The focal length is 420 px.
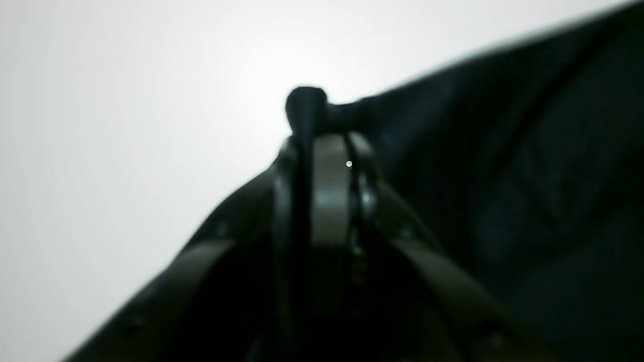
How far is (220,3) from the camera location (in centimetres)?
21.4

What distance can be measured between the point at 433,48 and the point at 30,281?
0.752 ft

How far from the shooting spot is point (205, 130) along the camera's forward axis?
7.96 inches

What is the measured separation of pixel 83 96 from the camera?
22.8 centimetres

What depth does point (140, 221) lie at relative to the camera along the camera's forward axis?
7.95 inches

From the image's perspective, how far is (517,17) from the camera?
17.1 cm

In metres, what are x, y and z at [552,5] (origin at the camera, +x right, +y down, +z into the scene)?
(0.092, -0.070, 0.169)

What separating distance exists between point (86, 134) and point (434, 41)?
182 millimetres

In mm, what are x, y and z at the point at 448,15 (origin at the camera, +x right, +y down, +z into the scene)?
(53, -69, 178)

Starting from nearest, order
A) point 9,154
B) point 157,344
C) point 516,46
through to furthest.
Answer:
point 157,344 → point 516,46 → point 9,154

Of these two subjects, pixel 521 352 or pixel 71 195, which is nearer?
pixel 521 352

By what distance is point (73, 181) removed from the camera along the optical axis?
218 millimetres

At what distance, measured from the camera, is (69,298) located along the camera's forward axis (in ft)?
0.670

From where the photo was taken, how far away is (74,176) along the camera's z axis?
0.219 metres

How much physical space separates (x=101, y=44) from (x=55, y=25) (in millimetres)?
40

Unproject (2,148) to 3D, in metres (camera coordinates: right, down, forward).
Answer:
(-0.183, -0.018, 0.237)

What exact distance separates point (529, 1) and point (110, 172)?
0.683 feet

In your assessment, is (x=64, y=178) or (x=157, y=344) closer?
(x=157, y=344)

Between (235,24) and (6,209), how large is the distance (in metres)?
0.162

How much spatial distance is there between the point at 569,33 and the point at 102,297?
0.237 m

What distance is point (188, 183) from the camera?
199 millimetres

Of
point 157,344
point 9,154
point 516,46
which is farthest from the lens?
point 9,154
